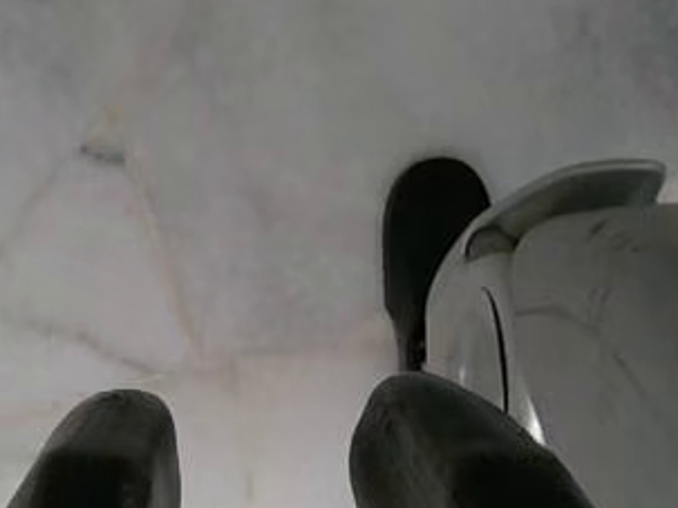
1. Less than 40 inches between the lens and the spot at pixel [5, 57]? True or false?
true
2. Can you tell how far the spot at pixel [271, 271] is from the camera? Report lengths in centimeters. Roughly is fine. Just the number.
64
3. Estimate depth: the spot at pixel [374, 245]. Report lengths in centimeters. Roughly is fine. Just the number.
64
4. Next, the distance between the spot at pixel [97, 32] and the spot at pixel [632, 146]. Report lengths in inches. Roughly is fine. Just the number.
14
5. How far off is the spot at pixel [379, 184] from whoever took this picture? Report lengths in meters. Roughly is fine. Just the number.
0.64
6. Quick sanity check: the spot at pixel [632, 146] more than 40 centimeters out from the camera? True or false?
true
